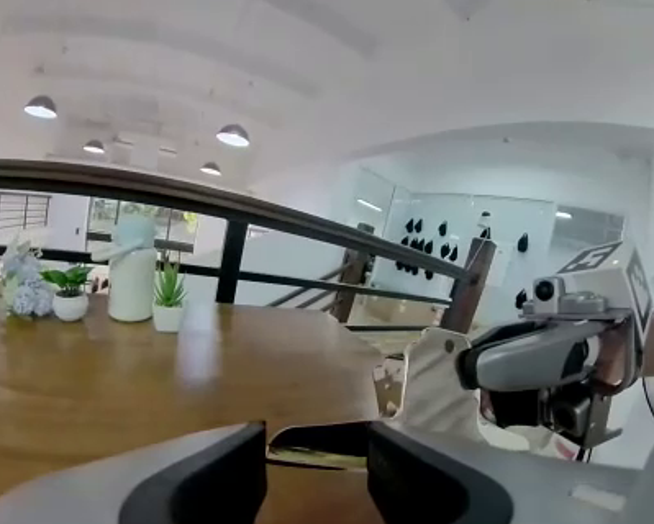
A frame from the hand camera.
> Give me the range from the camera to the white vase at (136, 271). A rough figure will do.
Somewhere near 35 cm.
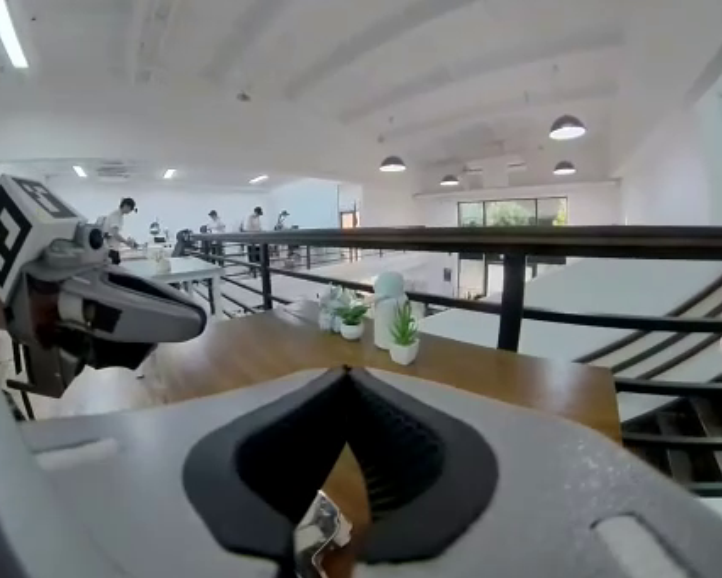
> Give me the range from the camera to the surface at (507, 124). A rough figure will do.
Somewhere near 415 cm.
